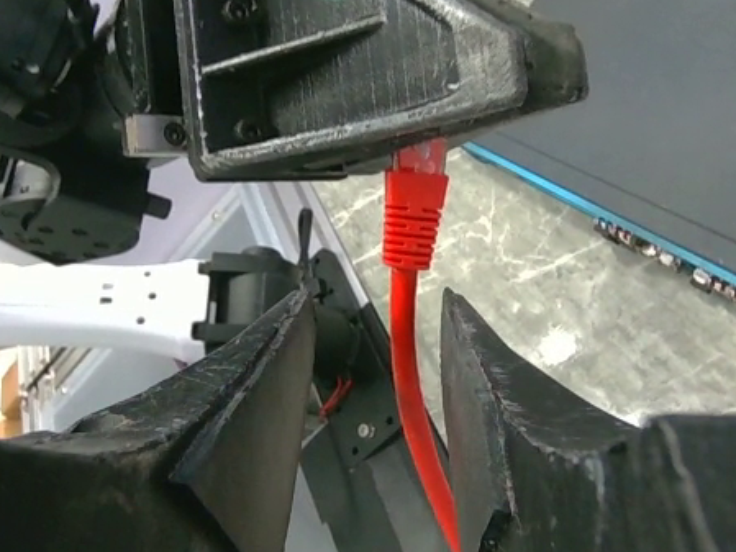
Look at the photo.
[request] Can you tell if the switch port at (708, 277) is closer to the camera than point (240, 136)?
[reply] no
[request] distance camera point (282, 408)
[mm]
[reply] 115 mm
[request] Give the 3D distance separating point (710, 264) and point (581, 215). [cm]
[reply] 12.3 cm
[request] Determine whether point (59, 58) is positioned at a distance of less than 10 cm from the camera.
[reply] no
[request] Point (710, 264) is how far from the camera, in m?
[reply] 0.347 m
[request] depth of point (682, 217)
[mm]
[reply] 364 mm
